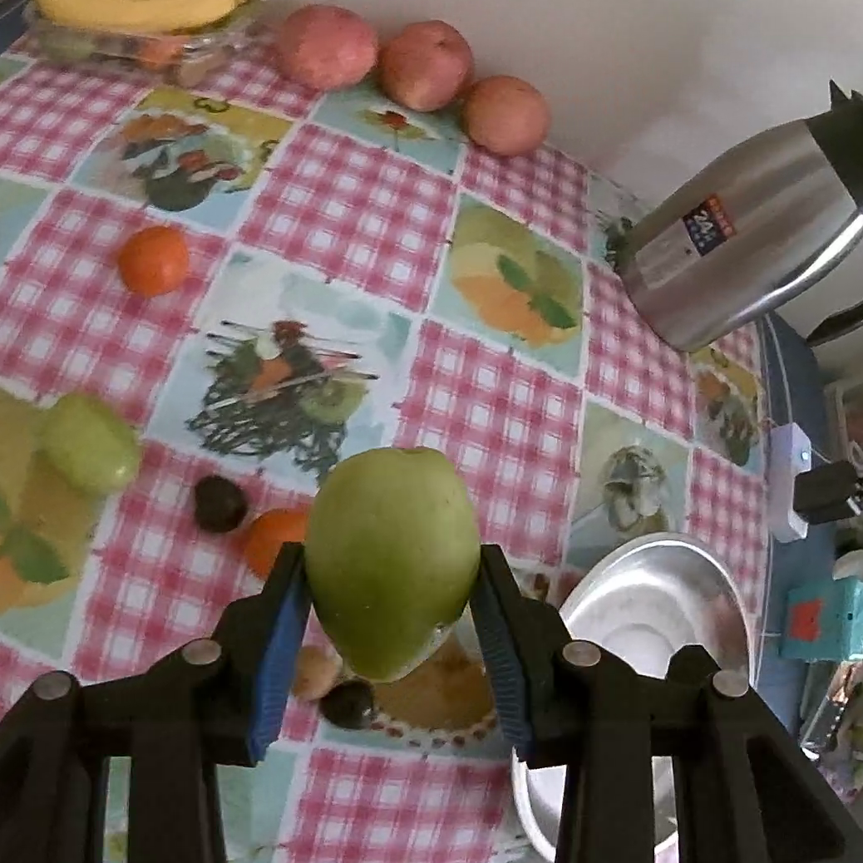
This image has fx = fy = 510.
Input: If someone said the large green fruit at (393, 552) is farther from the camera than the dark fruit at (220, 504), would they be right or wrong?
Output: Wrong.
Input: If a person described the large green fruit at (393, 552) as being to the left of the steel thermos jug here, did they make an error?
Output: No.
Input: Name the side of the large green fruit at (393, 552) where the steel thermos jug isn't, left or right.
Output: Left.
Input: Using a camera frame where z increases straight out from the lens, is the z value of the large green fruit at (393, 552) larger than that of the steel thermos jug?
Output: No.
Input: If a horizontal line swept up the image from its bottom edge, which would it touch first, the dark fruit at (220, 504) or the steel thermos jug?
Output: The dark fruit.
